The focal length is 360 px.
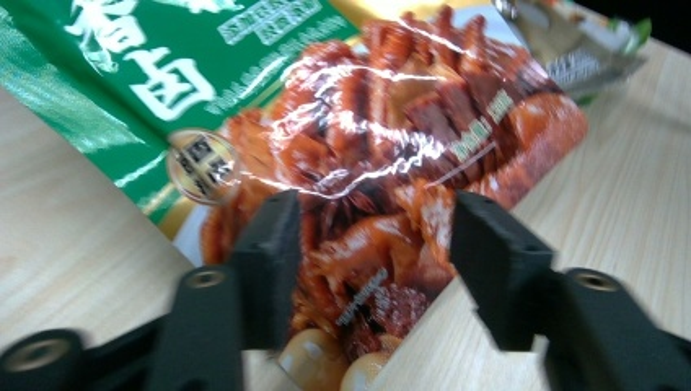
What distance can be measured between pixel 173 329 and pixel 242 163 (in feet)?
0.243

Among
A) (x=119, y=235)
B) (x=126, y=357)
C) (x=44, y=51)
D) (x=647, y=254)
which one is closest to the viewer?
(x=126, y=357)

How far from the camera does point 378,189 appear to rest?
12.9 centimetres

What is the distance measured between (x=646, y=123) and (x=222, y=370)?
31.2 centimetres

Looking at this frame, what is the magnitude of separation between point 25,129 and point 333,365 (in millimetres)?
173

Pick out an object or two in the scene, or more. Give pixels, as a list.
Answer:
- packet [367,123]

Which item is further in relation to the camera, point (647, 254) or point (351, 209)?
point (647, 254)

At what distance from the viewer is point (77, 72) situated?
116 mm

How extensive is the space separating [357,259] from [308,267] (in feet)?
0.057

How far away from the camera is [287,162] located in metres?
0.123

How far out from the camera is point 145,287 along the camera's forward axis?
0.429 feet

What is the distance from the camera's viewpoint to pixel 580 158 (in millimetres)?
213

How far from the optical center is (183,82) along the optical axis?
122mm

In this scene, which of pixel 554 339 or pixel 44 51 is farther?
pixel 44 51

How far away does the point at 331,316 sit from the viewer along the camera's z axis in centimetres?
12.3

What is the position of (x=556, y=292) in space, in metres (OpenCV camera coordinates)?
(0.040, 0.019, 0.067)

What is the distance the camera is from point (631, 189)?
204 mm

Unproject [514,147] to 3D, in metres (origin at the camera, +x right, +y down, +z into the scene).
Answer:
(0.071, -0.020, 0.148)
